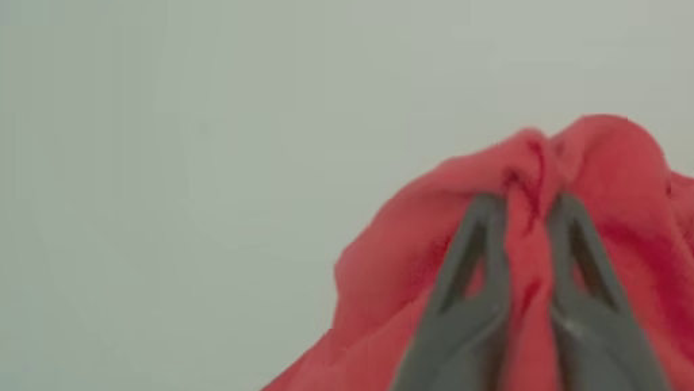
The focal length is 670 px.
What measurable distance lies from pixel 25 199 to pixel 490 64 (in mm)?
292

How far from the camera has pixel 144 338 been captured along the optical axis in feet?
1.520

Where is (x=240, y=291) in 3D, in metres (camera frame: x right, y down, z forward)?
(-0.064, 0.059, 0.437)

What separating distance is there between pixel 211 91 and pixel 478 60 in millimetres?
152

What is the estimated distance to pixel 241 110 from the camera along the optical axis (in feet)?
1.296

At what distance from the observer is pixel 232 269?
1.421ft

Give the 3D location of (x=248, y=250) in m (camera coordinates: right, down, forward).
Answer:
(-0.058, 0.033, 0.426)

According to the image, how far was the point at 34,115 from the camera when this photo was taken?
1.385ft

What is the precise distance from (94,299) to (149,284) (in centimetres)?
3.9

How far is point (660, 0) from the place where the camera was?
324mm

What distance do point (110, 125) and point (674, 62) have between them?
32.5 cm

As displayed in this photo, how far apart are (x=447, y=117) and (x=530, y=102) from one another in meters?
0.049

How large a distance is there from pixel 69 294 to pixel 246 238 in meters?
0.124

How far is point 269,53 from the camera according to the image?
38.0cm

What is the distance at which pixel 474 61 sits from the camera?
0.357 m

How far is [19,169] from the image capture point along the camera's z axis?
43.7 centimetres

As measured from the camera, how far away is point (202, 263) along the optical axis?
435 mm

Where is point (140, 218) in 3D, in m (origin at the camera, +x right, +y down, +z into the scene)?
(-0.122, 0.013, 0.433)
